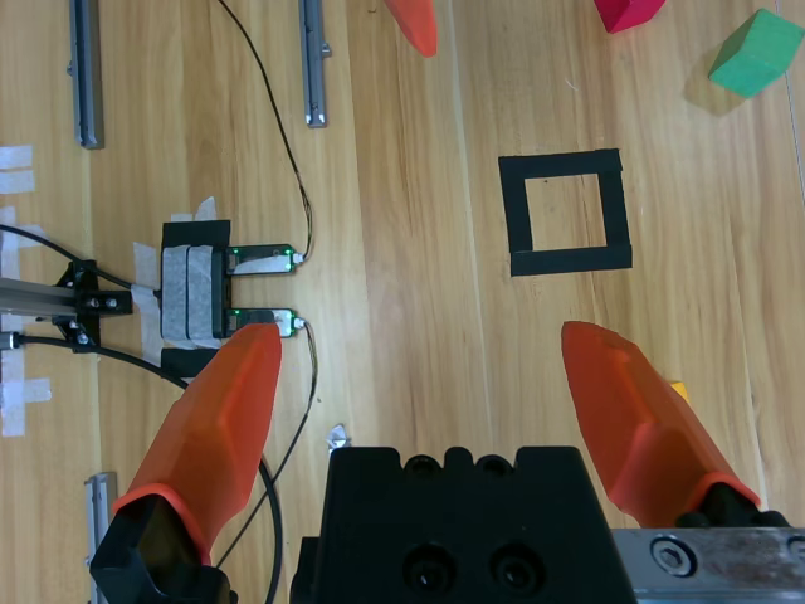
Of the teal-green cube at <756, 55> and the black tape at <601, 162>, how many sit further right in the photo than the black tape: none or one?

One.

Suppose the teal-green cube at <756, 55> leans over sideways onto the black tape. Which side of the teal-green cube at <756, 55> should be propped, right or left, camera's view?

Left.

